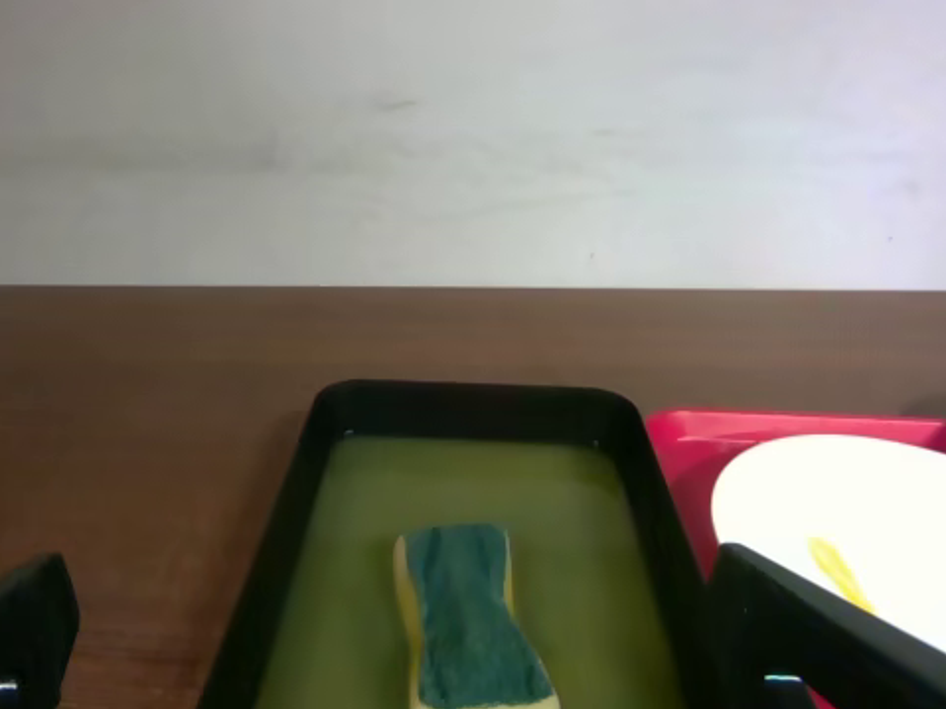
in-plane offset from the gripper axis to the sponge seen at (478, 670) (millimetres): 32 right, then 137 down
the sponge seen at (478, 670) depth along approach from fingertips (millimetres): 91
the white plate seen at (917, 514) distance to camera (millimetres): 335
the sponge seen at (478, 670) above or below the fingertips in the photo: below
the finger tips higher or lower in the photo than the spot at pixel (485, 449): lower
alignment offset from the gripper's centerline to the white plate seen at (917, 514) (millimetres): 276 right, then 150 down
